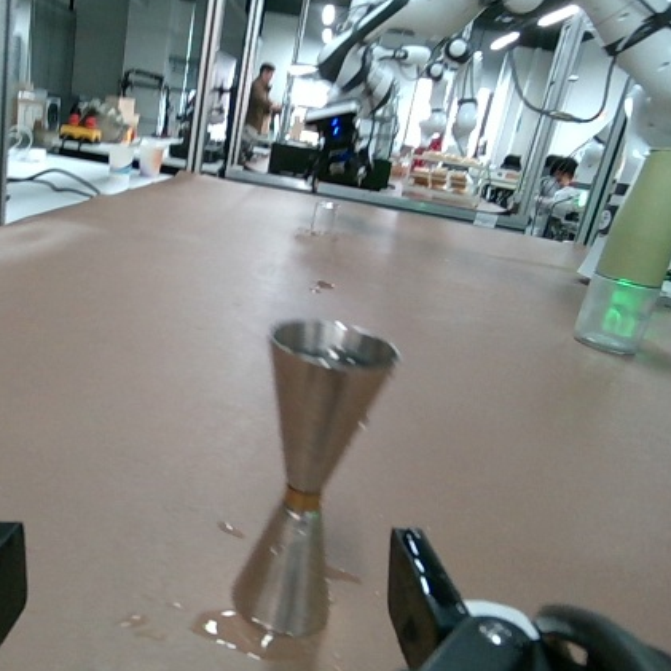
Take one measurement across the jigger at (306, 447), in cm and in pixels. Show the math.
Actual size ≈ 12.7 cm
Opposite edges: (259, 623), (341, 323)
Size in the image = √((341 - 259)² + (623 - 323)²) = 311 px
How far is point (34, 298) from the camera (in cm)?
57.5
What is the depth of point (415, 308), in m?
0.78
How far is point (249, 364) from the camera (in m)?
0.51
